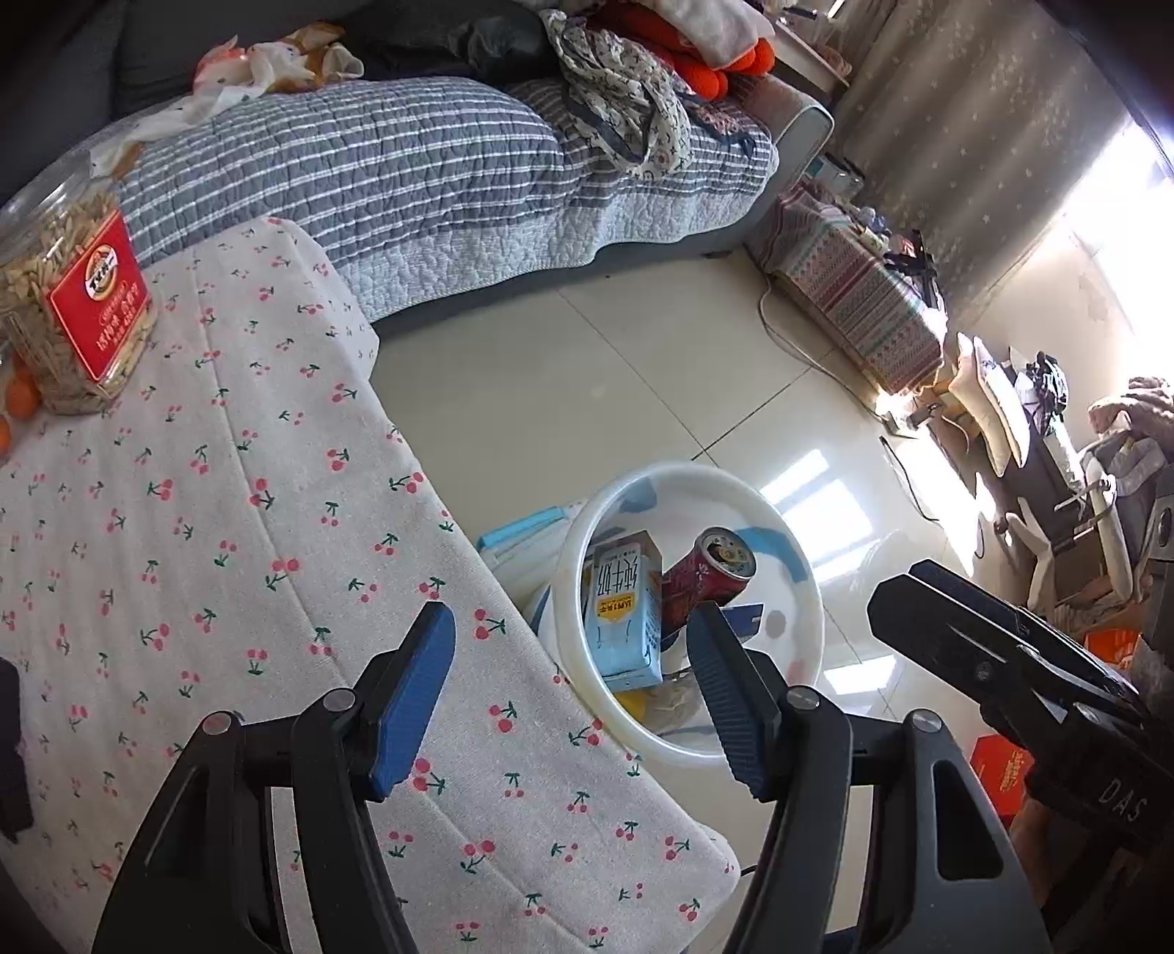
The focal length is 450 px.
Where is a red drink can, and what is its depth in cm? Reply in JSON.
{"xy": [719, 564], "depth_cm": 28.8}
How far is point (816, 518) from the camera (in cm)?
75.5
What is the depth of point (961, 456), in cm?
106.4
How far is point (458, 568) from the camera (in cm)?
20.5
